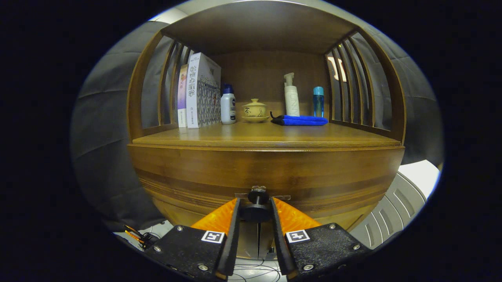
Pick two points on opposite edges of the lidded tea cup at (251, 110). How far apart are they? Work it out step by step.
Actual size ≈ 6.5 cm
Opposite edges: (243, 110), (266, 110)
Size in pixels = 266 - 243 = 23 px
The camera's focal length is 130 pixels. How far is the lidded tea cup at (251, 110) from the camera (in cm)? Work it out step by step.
Distance = focal length × actual size / size in pixels = 130 × 6.5 / 23 = 36.7 cm
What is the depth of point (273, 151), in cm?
15.0
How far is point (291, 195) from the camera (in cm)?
16.1
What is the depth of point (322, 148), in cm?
14.8
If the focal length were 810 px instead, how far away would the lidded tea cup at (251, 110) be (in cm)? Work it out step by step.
Distance = focal length × actual size / size in pixels = 810 × 6.5 / 23 = 228.9 cm
